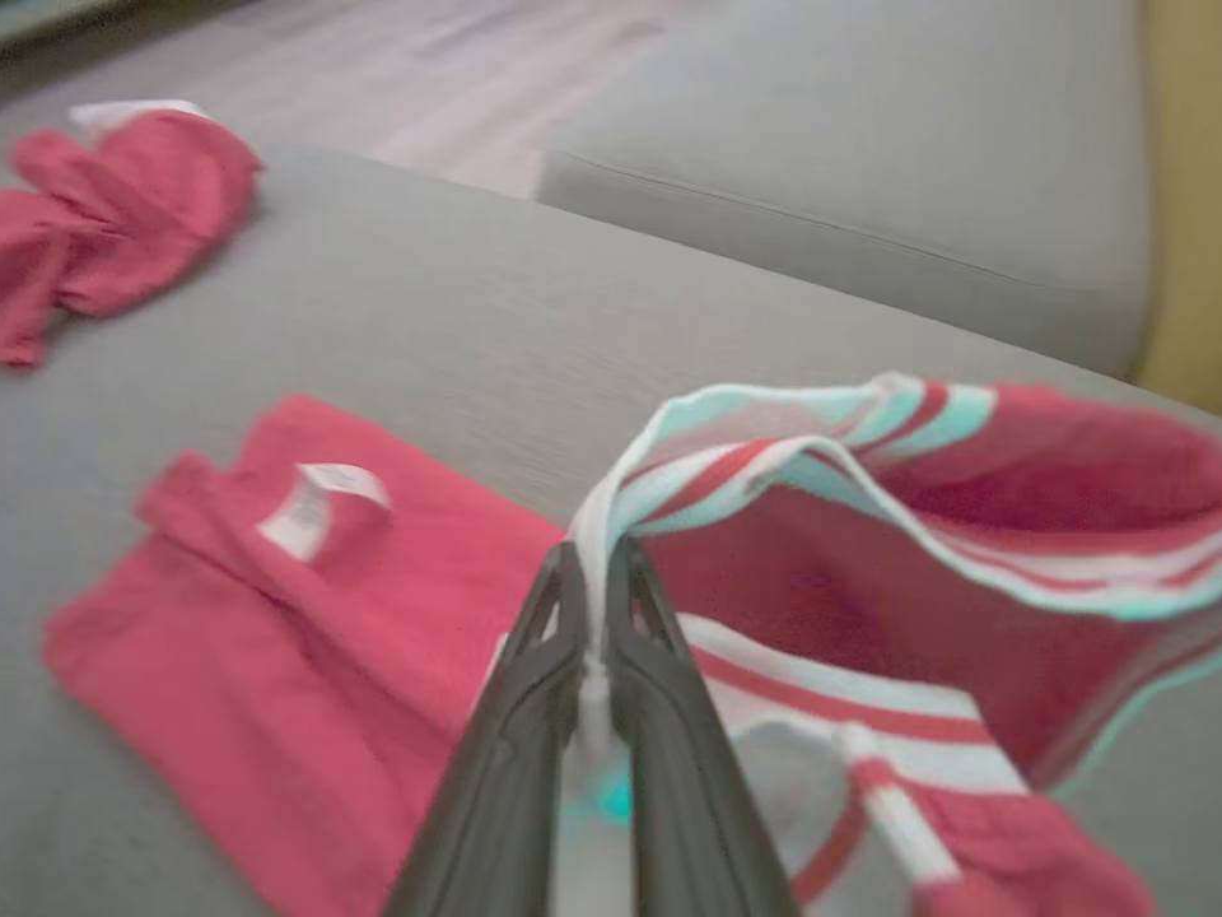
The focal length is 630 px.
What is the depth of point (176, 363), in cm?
34.7
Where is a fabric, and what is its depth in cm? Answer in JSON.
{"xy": [884, 148], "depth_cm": 53.9}
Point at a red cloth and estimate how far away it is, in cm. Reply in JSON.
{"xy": [80, 246], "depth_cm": 36.4}
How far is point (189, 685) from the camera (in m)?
0.230
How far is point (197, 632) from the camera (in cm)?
24.0
